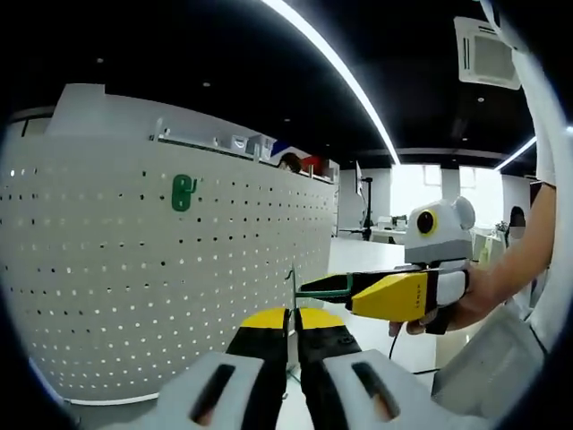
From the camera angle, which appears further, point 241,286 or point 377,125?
point 377,125

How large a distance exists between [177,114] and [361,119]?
3.280 m

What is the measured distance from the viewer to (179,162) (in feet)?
0.638

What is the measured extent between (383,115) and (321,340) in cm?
398.1

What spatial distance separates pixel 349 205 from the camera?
554.5 centimetres

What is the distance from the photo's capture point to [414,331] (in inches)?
5.23

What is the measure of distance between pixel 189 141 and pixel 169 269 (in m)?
2.265

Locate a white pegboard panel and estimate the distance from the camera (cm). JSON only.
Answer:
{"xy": [133, 269], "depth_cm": 15.6}

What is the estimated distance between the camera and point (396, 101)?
2408mm

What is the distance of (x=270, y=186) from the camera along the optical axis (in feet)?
1.054

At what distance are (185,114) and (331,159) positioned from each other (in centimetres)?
423.8

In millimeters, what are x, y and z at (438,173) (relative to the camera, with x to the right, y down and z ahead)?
(4450, -1354, 4218)

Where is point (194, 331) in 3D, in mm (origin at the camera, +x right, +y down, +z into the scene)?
(-137, 163, 216)

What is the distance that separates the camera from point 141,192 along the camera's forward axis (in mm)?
162

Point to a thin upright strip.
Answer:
(292, 284)

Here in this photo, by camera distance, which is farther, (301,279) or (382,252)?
(382,252)

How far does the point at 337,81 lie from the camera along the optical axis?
2.143 m

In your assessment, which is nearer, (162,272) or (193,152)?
(162,272)

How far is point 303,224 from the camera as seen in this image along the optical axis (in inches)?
15.92
